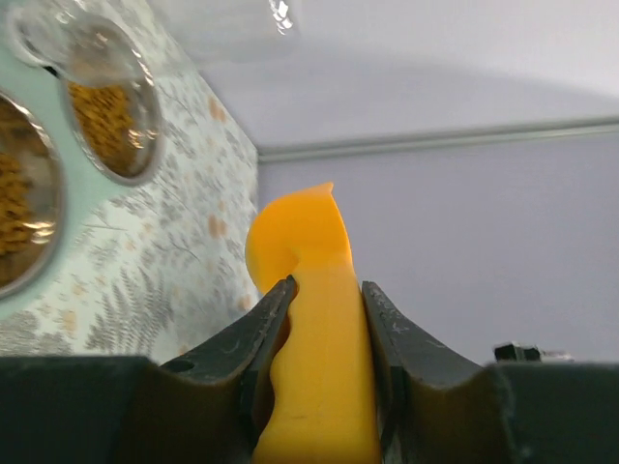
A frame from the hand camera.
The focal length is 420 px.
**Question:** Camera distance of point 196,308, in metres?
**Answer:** 0.592

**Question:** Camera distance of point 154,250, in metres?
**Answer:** 0.493

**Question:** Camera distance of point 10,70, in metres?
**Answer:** 0.251

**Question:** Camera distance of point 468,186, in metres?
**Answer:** 0.896

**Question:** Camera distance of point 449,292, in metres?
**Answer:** 0.862

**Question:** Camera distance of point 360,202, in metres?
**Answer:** 0.928

